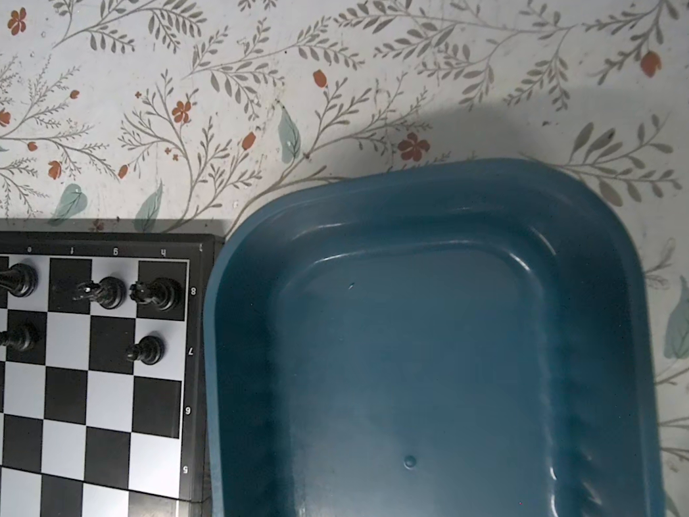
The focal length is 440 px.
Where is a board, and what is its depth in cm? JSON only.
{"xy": [33, 474], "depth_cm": 28.0}
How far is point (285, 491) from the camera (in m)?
0.245
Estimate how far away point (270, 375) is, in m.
0.242
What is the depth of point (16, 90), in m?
0.300
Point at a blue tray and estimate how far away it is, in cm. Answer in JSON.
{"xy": [432, 373], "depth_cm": 22.6}
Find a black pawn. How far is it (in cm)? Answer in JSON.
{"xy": [146, 350], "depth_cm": 24.3}
